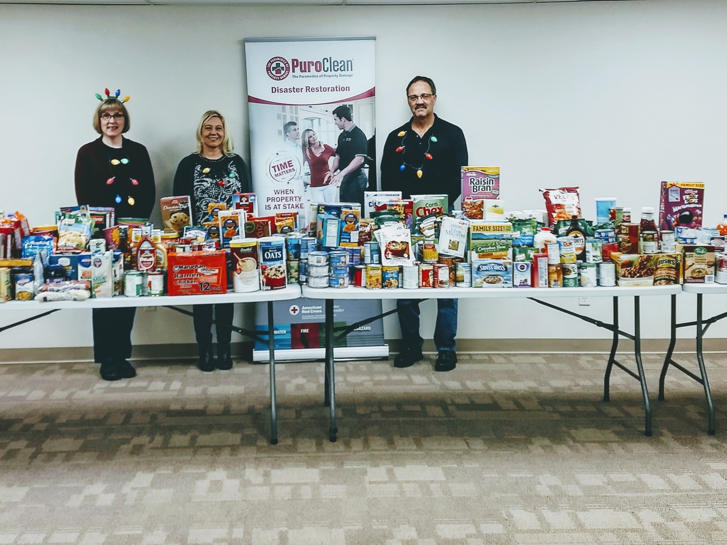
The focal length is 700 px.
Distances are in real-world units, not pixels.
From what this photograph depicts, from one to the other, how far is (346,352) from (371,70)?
196cm

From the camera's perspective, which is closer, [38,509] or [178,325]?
[38,509]

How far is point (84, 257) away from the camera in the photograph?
3.00 meters

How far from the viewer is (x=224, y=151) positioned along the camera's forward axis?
4702 millimetres

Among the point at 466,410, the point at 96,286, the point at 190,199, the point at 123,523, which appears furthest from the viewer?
the point at 190,199

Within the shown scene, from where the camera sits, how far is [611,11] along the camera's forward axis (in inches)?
192

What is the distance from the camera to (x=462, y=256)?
320 cm

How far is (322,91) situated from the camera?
4845 mm

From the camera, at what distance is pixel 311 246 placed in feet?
10.5

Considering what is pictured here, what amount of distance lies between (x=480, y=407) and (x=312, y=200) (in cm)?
195

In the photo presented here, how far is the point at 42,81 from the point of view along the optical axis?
4.76 metres

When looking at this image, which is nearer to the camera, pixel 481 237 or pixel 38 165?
pixel 481 237

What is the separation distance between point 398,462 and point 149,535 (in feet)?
3.56

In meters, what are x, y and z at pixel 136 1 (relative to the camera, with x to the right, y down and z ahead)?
(-1.51, -1.81, 4.68)

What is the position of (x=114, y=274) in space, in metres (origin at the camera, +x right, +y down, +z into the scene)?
(-1.09, 0.01, 3.08)

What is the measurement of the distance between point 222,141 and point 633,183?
113 inches

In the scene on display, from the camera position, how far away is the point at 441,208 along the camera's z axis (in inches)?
136

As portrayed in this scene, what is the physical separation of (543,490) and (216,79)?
3462 millimetres

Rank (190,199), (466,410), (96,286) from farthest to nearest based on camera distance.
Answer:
(190,199) → (466,410) → (96,286)

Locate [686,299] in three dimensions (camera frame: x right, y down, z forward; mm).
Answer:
(2336, 197, 5117)

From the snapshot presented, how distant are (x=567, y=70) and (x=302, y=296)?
2.92 metres

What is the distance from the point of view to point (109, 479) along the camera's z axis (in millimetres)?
2917

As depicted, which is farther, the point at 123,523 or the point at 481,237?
the point at 481,237
